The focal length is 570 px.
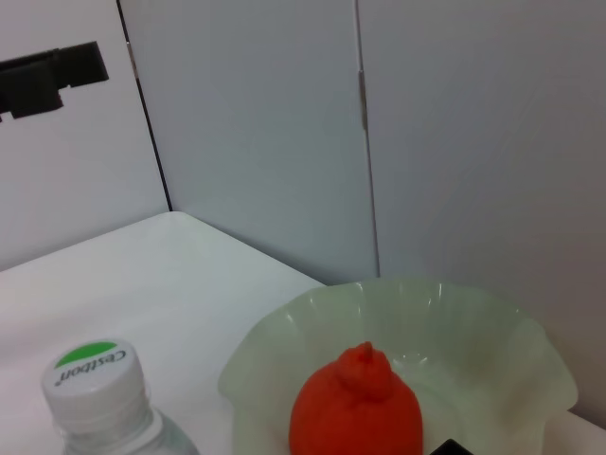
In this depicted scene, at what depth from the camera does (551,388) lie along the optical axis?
336mm

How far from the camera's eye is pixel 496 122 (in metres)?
0.365

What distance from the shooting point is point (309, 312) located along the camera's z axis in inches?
17.12

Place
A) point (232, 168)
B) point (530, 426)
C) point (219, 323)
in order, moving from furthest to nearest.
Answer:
point (232, 168) > point (219, 323) > point (530, 426)

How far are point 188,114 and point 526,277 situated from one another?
435mm

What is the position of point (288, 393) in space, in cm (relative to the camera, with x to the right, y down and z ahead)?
(-1.4, 11.1, 38.8)

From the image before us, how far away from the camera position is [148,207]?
799 mm

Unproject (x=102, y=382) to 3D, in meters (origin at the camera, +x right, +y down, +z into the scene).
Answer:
(-0.069, 0.051, 0.193)

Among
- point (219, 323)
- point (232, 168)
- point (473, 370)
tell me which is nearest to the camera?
point (473, 370)

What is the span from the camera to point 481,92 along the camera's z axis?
366mm

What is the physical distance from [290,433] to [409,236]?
0.619ft

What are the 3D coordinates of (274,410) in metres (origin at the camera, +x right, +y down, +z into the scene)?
(-0.023, 0.118, 0.373)

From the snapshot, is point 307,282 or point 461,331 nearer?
point 461,331

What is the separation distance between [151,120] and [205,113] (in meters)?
0.148

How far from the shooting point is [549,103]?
33.4 centimetres

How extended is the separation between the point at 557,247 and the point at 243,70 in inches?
13.16

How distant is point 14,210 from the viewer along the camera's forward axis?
69.0 centimetres

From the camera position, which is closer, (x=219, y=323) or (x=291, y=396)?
(x=291, y=396)

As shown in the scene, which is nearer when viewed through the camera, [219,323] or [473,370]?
[473,370]

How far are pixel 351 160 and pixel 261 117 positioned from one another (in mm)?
124

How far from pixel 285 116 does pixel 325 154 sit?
0.057m

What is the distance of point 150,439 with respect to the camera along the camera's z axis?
20.3 centimetres

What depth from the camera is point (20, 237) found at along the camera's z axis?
704 mm
